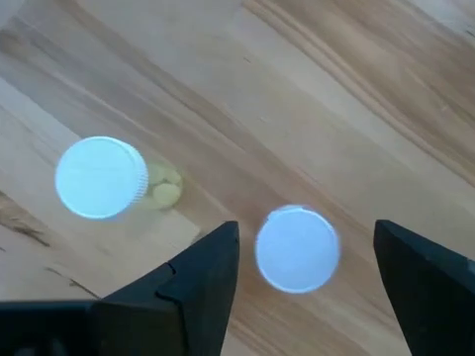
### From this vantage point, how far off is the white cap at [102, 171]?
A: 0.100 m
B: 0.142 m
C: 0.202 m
A

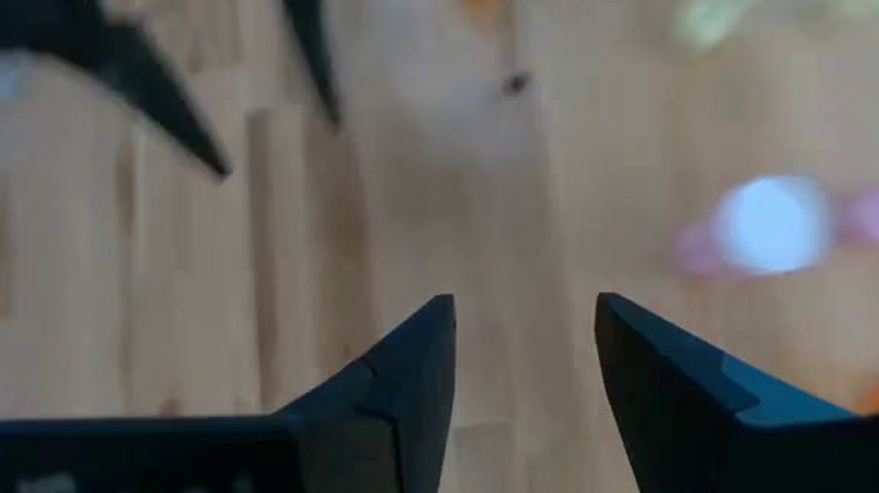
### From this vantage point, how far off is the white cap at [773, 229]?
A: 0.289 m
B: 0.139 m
B

